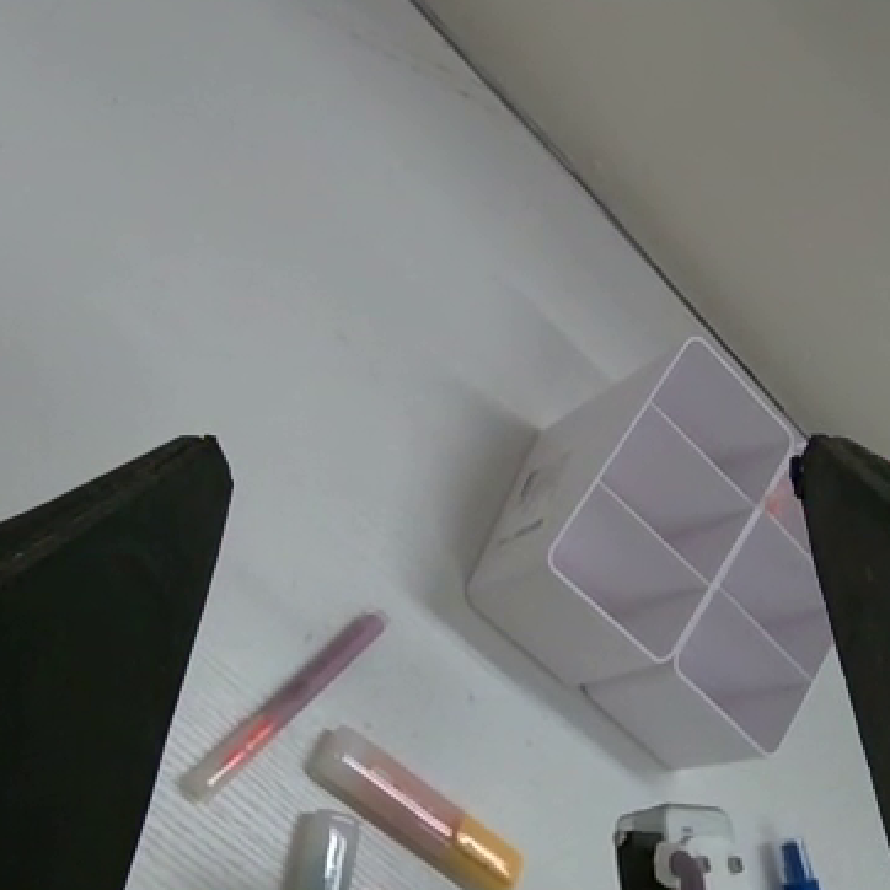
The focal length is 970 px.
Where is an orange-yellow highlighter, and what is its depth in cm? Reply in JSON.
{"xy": [350, 765], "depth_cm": 43.0}
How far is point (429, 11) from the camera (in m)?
0.772
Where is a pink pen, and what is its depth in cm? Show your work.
Location: (229, 756)
Edges: (187, 795), (383, 615)
Span in the image = √((383 - 187)² + (795 - 615)²) = 266 px
True span ≈ 11.9 cm
Depth = focal length × true span / span in the image = 970 × 11.9 / 266 = 43.4 cm
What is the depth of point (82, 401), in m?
0.426
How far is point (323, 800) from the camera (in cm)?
42.4
